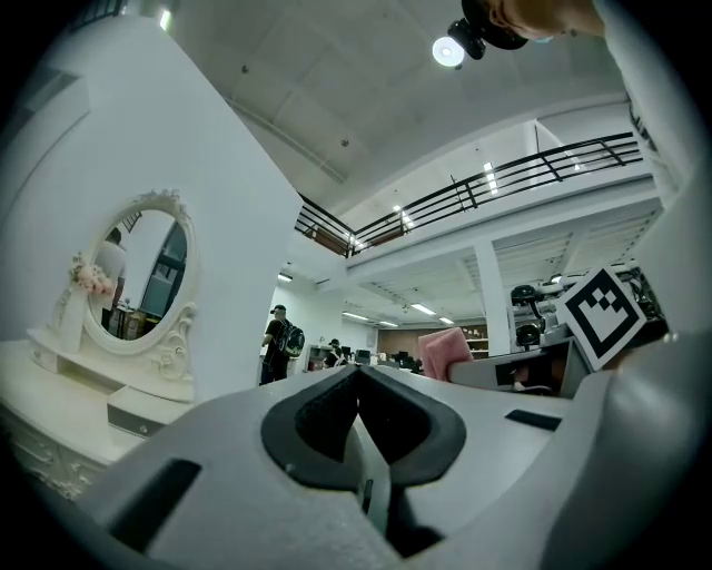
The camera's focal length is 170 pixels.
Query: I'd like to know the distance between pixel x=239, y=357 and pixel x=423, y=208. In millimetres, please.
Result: 3125
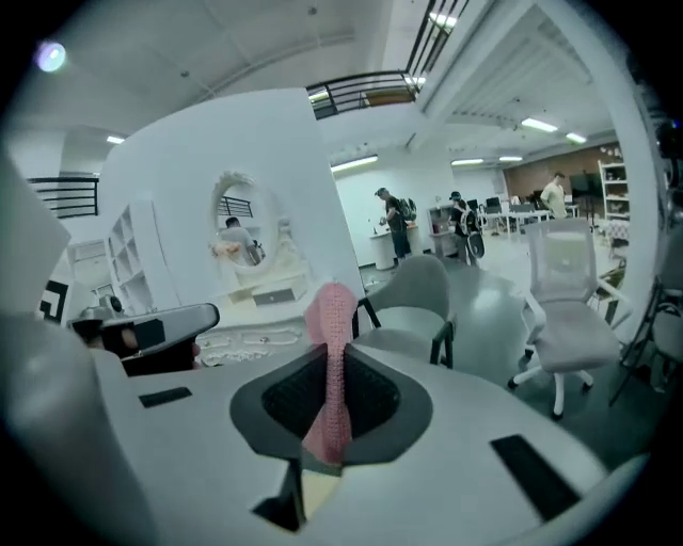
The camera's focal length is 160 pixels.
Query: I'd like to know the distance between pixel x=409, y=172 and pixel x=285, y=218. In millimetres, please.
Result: 3430
